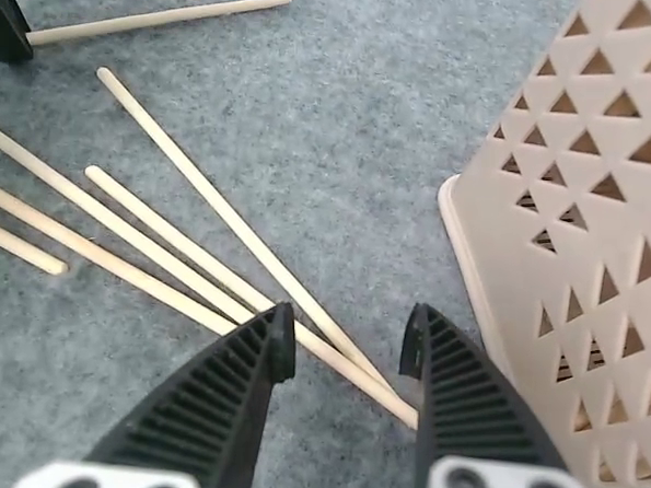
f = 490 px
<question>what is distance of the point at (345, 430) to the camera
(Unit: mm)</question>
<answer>Around 172 mm.</answer>
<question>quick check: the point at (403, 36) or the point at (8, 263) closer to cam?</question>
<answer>The point at (8, 263).</answer>
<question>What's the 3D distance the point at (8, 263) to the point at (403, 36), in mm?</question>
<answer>Around 229 mm.</answer>
